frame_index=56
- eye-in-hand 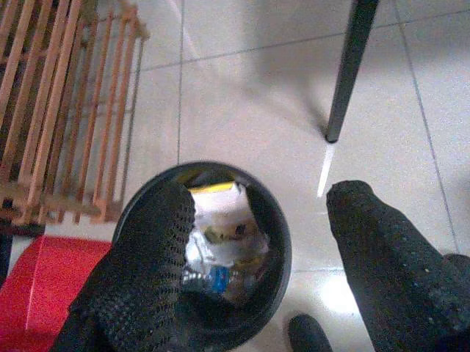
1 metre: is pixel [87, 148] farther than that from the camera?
no
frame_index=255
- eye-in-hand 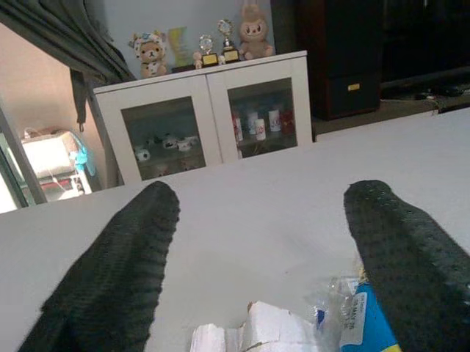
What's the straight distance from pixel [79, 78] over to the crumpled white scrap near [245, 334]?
1.19 metres
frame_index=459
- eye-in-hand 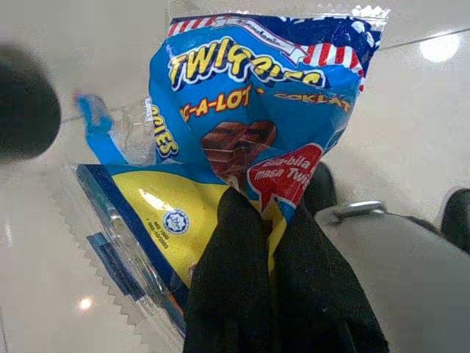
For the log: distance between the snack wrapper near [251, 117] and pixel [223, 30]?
0.04 metres
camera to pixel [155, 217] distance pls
0.11 metres
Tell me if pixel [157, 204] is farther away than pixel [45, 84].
no
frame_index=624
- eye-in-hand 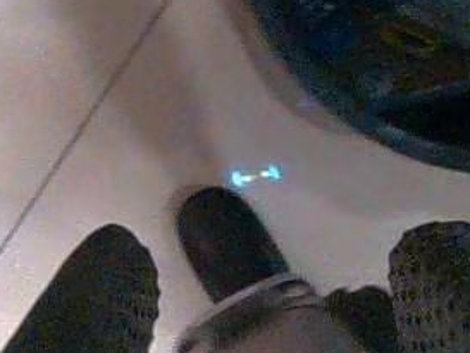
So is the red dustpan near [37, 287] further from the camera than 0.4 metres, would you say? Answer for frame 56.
yes
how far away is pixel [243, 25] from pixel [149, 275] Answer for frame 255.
1.24 metres
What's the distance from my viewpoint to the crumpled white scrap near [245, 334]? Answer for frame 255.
0.22 metres
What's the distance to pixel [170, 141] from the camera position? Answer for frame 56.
0.71 metres
